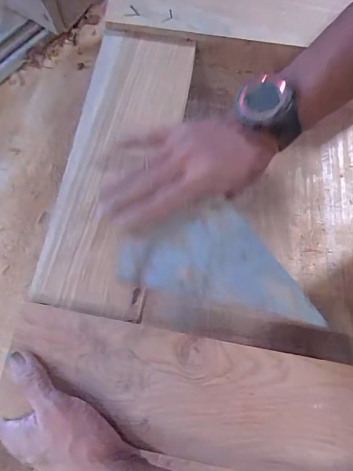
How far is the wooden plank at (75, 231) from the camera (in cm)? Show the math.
Endpoints: (140, 38), (84, 312)
Real span ~ 29.7 cm
Apparent span = sqrt((140 - 84)**2 + (312 - 38)**2) = 280 px
Focal length ~ 350 px
Distance from the camera = focal length * real span / apparent span = 350 * 29.7 / 280 = 37.1 cm
